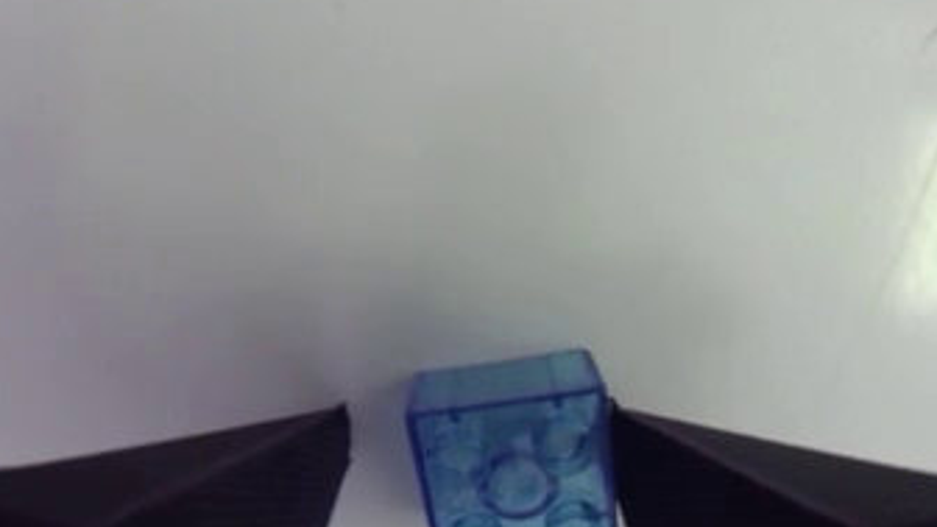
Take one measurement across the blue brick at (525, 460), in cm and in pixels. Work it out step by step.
Physical size ≈ 3.1 cm
Opposite edges: (418, 476), (608, 448)
Size in the image = √((608 - 418)² + (476 - 448)²) = 192 px
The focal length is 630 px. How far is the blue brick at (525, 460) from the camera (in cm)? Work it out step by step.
Distance = focal length × physical size / size in the image = 630 × 3.1 / 192 = 10.2 cm
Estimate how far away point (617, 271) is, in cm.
11.1
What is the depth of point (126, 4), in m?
0.105
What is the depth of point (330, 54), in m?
0.106
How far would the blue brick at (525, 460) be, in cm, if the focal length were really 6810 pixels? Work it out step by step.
Distance = focal length × physical size / size in the image = 6810 × 3.1 / 192 = 110.0 cm
